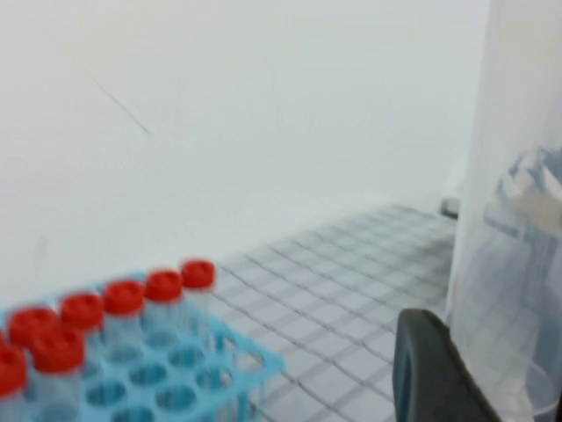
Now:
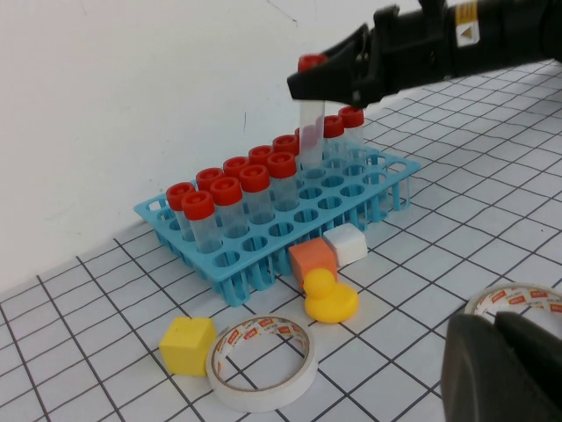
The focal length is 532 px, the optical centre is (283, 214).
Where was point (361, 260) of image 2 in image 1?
out of view
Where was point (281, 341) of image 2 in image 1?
out of view
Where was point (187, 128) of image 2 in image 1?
out of view
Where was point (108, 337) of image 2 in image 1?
out of view
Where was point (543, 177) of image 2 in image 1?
hidden
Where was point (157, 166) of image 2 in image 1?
out of view
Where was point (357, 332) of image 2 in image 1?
out of view
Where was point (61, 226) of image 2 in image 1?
out of view
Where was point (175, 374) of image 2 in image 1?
out of view
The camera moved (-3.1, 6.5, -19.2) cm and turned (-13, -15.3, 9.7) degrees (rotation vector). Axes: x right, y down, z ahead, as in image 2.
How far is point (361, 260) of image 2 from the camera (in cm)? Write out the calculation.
In image 1: out of view, so can't triangulate
Depth ≈ 54.9 cm
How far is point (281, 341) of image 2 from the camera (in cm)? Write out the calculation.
In image 1: out of view, so can't triangulate
Depth ≈ 46.1 cm
